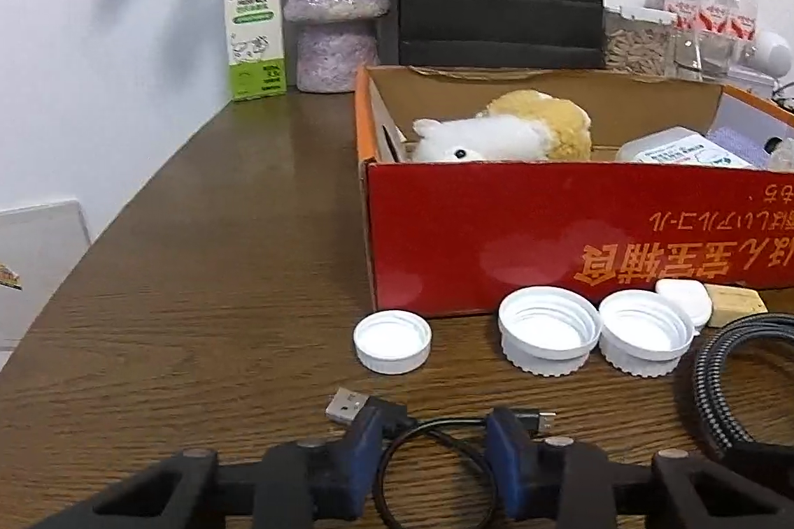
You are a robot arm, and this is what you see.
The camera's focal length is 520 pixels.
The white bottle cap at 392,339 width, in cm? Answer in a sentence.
The breadth of the white bottle cap at 392,339 is about 3.0 centimeters.
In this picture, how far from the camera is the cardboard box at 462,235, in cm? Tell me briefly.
The cardboard box at 462,235 sits 20.1 centimeters from the camera.
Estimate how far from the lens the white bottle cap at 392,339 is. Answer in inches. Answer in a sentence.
From the lens, the white bottle cap at 392,339 is about 8.0 inches away.
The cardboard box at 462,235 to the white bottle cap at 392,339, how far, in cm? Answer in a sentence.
Taking depth into account, the cardboard box at 462,235 and the white bottle cap at 392,339 are 4.9 centimeters apart.
